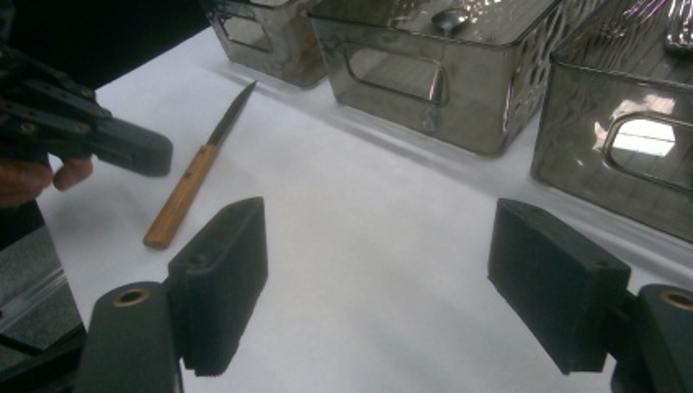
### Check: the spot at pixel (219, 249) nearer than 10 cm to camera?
Yes.

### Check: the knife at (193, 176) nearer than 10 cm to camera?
No.

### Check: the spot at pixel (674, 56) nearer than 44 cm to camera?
Yes.

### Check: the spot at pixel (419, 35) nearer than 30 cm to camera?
Yes.

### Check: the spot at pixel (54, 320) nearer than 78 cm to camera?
No.

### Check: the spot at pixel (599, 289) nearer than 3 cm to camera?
No.

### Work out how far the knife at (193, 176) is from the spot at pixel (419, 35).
Approx. 18.8 cm.

